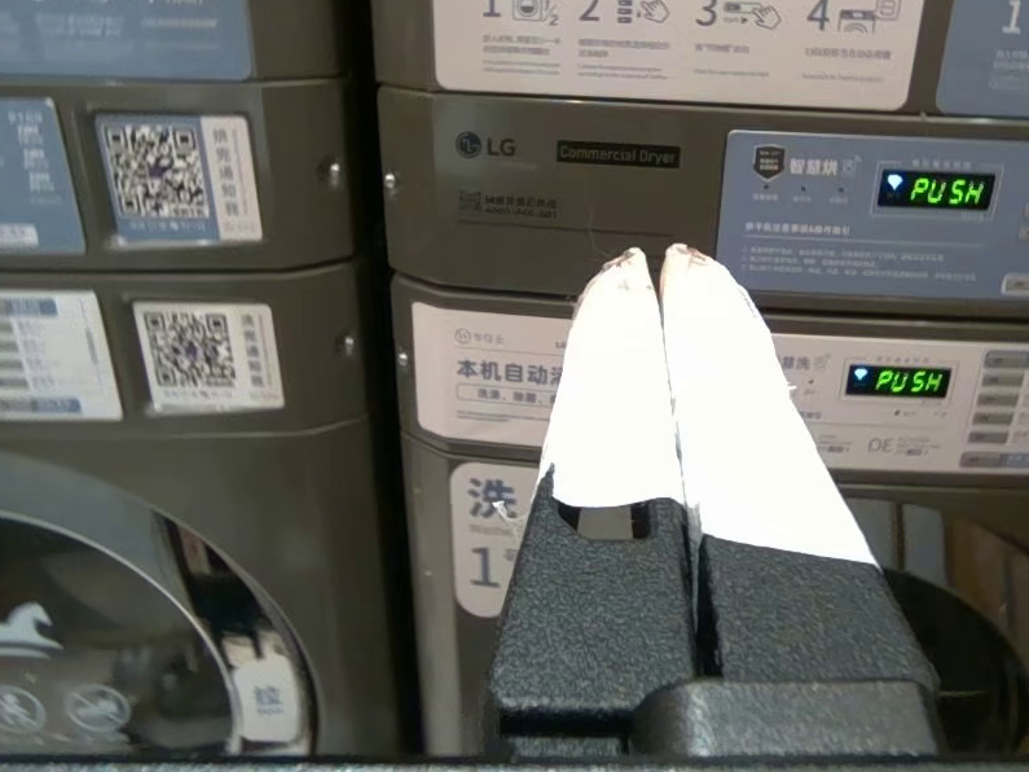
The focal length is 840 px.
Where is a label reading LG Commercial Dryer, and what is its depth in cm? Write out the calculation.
Position in the image: (643, 13)
Edge pixels: (434, 7), (918, 24)
Apparent size = sqrt((918 - 434)^2 + (24 - 7)^2) = 484 px
Actual size: about 28.3 cm
Distance from the camera = focal length * actual size / apparent size = 840 * 28.3 / 484 = 49.1 cm
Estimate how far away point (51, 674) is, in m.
0.749
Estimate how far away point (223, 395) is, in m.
0.635
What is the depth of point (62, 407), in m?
0.627
